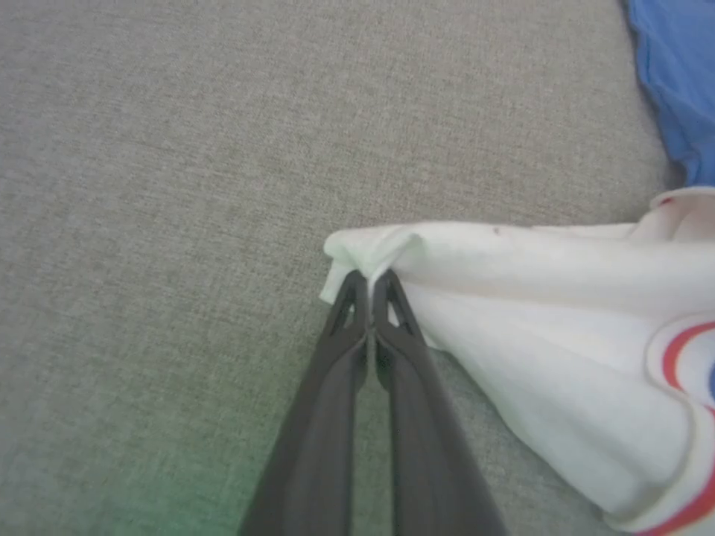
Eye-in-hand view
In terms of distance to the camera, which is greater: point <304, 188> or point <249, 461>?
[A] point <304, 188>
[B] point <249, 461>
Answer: [A] point <304, 188>
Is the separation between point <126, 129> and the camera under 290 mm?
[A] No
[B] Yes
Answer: [B] Yes
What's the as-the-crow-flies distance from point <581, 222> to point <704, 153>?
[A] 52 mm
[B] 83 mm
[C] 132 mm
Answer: [A] 52 mm
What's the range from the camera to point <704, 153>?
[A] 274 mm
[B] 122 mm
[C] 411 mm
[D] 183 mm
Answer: [B] 122 mm
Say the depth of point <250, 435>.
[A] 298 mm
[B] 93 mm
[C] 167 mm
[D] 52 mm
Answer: [B] 93 mm
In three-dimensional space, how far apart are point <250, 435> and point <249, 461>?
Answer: 6 mm
